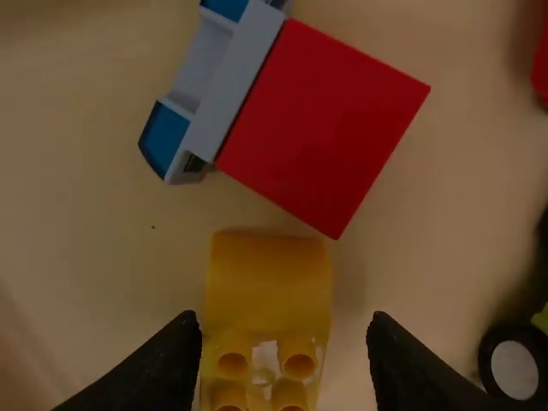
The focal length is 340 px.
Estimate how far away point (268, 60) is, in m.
0.066
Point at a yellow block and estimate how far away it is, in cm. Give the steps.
Location: (270, 283)
Opposite edges: (200, 320), (330, 321)
Apparent size = sqrt((330 - 200)^2 + (321 - 320)^2) = 130 px
Physical size ≈ 3.3 cm
Depth = focal length * physical size / apparent size = 340 * 3.3 / 130 = 8.6 cm
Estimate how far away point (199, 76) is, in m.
0.073
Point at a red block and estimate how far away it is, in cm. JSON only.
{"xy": [325, 120], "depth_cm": 6.4}
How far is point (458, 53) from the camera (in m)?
0.090
